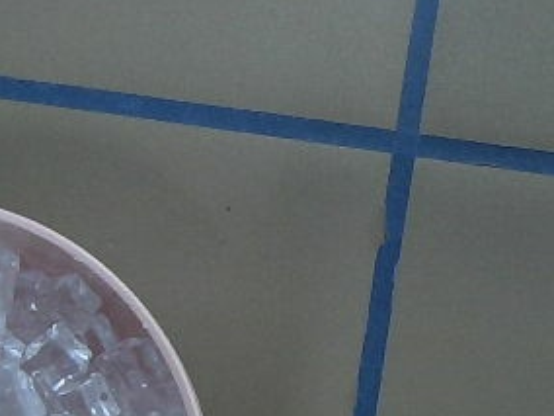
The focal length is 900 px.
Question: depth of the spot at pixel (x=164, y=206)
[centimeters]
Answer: 40.3 centimeters.

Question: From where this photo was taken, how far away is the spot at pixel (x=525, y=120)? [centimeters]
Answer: 38.7 centimeters.

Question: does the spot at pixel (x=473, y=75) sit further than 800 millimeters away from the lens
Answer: No.

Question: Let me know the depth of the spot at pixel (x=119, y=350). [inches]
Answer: 13.9 inches.

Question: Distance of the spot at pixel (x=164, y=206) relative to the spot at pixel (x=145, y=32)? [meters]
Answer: 0.078 meters.

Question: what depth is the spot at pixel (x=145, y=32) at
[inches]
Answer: 16.3 inches.

